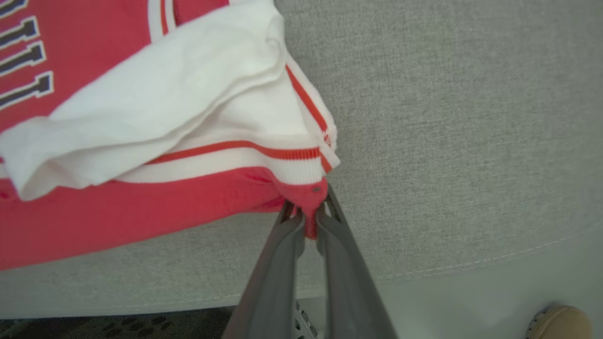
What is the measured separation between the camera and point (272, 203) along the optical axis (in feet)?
0.41

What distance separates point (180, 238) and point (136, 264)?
3.3cm

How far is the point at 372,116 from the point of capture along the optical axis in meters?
0.12

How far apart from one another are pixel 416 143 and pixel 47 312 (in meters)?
0.26

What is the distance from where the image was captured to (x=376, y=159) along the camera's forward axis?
127 mm

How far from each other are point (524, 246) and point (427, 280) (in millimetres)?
62

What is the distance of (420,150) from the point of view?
0.419ft

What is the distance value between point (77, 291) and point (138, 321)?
0.04 m

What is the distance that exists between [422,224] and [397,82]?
81 millimetres

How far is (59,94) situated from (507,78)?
0.25m

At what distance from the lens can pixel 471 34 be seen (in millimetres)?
126

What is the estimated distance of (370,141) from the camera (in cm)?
12.6

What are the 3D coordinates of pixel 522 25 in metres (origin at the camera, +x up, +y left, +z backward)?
(0.084, -0.129, -0.127)

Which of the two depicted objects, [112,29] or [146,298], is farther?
[146,298]

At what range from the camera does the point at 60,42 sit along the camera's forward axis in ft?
0.39

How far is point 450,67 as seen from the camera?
126mm

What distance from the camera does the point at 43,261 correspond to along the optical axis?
129mm

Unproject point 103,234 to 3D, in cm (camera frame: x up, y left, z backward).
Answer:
(-3.7, 11.0, -12.6)

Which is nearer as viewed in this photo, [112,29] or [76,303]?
[112,29]

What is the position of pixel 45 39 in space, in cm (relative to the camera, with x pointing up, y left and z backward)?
(7.1, 13.9, -11.8)
